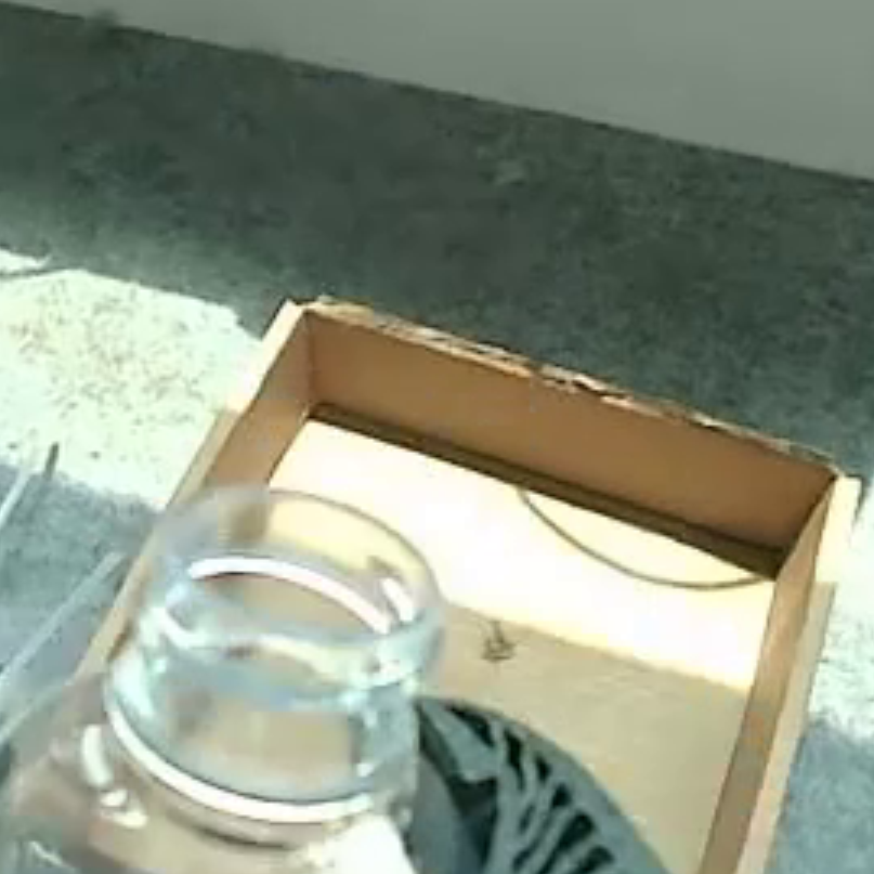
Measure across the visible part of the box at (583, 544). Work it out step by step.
Physical size: about 16.6 cm
Opposite edges: (295, 307), (802, 723)
Size in the image = sqrt((802 - 295)^2 + (723 - 307)^2) = 656 px
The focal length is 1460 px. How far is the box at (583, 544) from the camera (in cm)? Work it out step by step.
Distance = focal length * physical size / size in the image = 1460 * 16.6 / 656 = 36.9 cm
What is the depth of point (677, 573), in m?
0.39
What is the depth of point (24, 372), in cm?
43.8
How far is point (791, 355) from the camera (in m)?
0.43
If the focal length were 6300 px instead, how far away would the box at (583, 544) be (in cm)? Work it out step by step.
Distance = focal length * physical size / size in the image = 6300 * 16.6 / 656 = 159.4 cm
